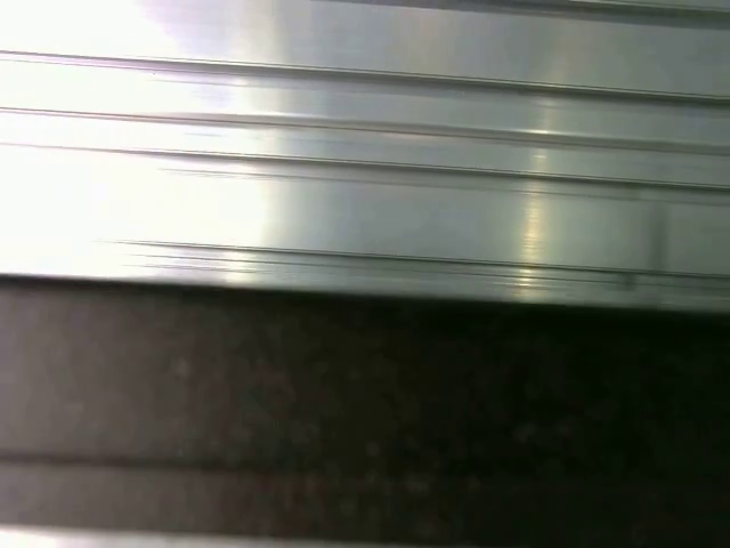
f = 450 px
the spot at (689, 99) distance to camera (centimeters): 20.1
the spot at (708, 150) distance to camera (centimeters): 20.1
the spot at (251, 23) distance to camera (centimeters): 19.8
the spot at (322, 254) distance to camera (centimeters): 20.6
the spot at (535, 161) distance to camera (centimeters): 20.1
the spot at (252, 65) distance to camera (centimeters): 19.8
